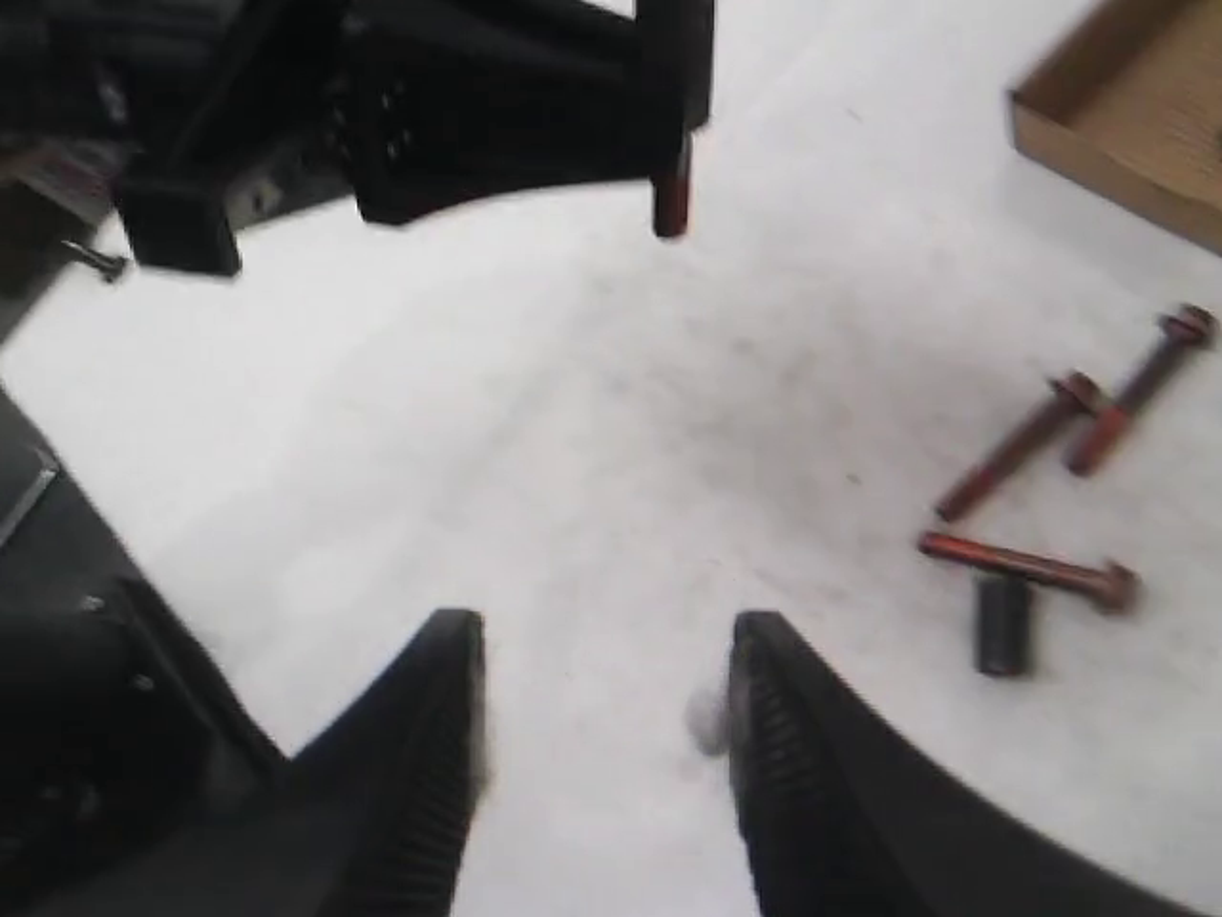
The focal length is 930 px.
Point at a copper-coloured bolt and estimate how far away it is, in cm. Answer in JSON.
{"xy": [1075, 396], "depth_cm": 35.0}
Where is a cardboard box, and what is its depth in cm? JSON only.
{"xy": [1117, 109], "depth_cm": 40.2}
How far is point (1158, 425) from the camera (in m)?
0.348
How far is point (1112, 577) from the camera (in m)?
0.321
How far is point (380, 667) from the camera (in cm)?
44.6
